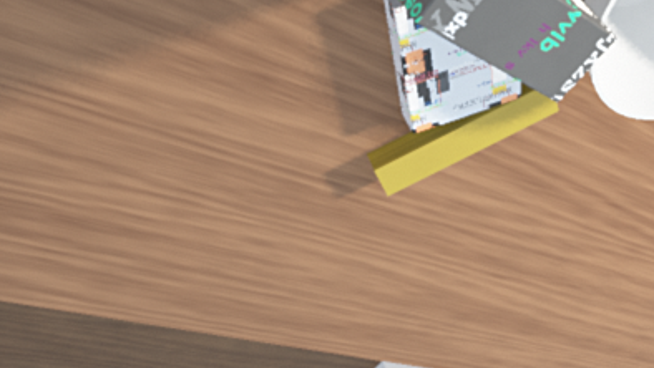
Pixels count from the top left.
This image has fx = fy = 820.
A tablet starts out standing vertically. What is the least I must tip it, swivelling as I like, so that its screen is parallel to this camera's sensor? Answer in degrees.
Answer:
45
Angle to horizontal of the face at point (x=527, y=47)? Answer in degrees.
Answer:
0
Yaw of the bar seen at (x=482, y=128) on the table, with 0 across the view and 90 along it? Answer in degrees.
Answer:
23
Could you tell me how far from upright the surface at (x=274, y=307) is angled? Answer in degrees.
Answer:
90
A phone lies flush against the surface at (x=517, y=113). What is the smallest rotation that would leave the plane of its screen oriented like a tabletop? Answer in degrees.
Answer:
0
